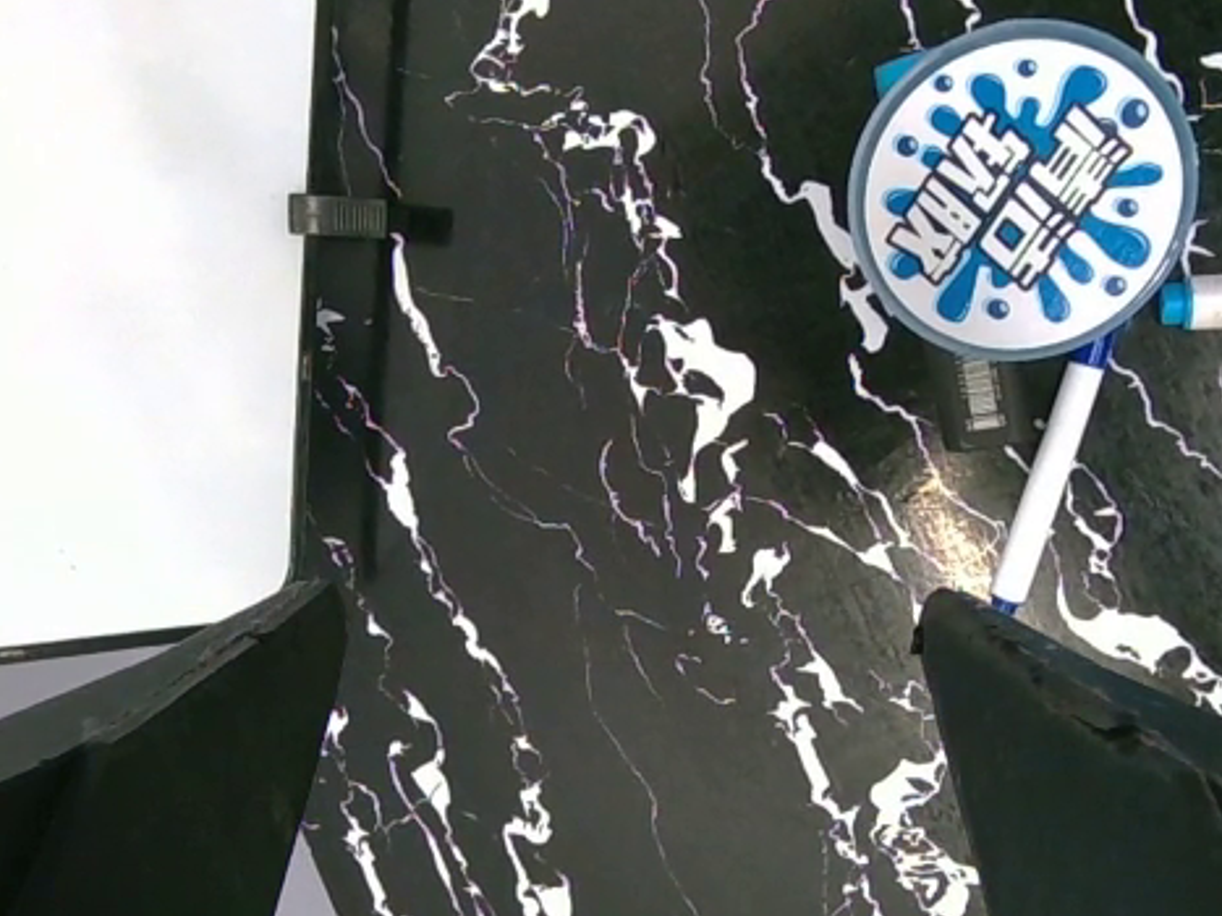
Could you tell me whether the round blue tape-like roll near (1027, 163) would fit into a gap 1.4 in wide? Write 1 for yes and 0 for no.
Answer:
0
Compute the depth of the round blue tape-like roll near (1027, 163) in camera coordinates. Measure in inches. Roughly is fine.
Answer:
8
